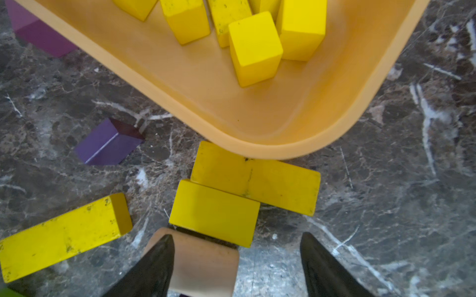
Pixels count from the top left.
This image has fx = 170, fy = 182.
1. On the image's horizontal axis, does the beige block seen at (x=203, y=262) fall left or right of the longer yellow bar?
Left.
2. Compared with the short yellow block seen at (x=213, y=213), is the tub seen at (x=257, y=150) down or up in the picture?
Up.
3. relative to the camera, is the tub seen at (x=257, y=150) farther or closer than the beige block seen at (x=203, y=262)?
Closer.
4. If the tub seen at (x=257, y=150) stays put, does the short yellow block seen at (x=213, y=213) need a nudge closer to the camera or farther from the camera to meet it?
Closer.
